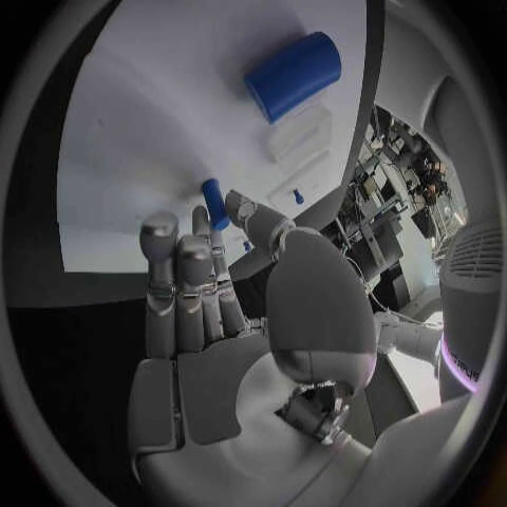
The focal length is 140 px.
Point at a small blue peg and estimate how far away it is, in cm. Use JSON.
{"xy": [216, 204], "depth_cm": 11.9}
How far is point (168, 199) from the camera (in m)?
0.121
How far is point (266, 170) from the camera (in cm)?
16.5
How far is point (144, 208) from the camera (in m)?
0.111
